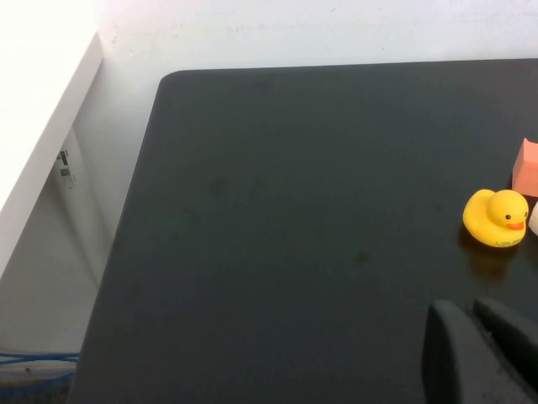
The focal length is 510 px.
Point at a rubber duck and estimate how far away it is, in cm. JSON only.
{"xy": [496, 218], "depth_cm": 42.1}
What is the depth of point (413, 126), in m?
0.578
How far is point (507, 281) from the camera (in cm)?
40.5
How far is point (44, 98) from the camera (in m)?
0.553
